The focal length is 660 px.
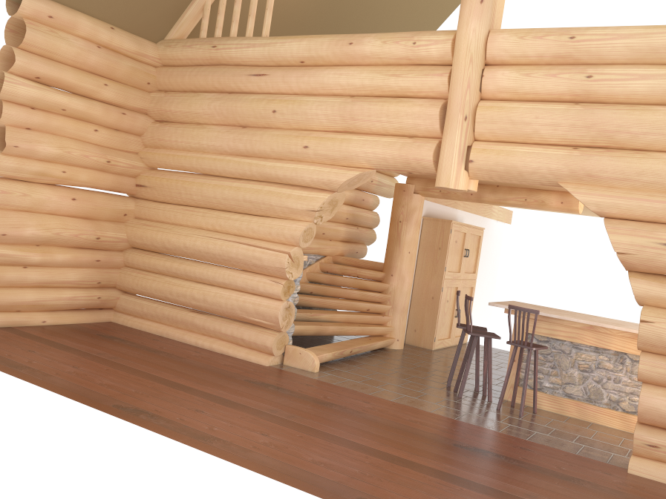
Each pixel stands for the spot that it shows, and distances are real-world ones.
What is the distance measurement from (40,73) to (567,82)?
6.58 m

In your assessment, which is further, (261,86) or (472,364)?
(472,364)

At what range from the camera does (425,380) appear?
9298mm

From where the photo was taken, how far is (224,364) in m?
8.55

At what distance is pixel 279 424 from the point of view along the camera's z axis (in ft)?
20.9

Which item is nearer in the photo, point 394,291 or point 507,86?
point 507,86

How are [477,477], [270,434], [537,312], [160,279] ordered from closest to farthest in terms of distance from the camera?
[477,477] → [270,434] → [537,312] → [160,279]

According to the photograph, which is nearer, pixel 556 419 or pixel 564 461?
pixel 564 461

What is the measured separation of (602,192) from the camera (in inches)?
266

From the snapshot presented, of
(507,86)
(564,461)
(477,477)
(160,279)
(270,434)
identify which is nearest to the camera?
(477,477)

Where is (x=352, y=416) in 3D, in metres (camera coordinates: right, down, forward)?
(0.21, 1.77, 6.99)

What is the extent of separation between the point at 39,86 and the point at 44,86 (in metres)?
0.10

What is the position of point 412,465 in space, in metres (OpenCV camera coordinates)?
(0.69, 1.88, 5.74)

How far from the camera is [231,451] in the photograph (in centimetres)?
547

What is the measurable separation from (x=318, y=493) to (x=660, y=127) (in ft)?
15.7

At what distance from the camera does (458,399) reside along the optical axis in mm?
8463

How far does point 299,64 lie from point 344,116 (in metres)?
1.19

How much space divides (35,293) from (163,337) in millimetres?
1838

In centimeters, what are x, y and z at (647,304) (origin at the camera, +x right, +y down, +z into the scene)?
(318, 55, 658)

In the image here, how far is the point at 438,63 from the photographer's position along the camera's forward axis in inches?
312

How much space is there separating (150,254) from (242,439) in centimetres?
505

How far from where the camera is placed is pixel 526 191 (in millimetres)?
10470

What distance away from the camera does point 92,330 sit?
950 centimetres
